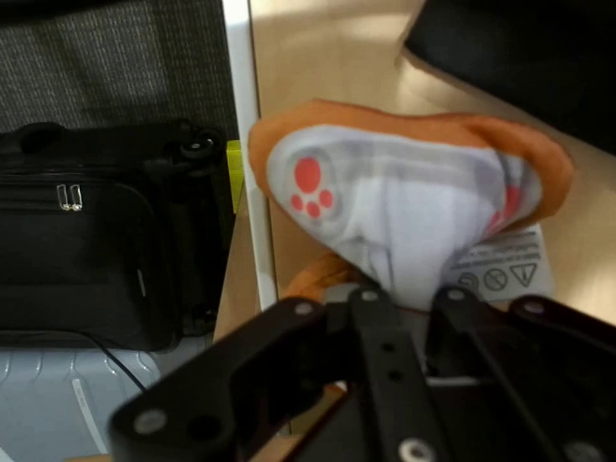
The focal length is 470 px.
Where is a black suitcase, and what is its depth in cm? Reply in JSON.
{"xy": [62, 225], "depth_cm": 71.1}
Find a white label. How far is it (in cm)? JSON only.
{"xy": [504, 270], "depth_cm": 15.1}
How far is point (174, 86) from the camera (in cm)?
84.2
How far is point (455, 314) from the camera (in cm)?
12.1
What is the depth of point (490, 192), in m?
0.133
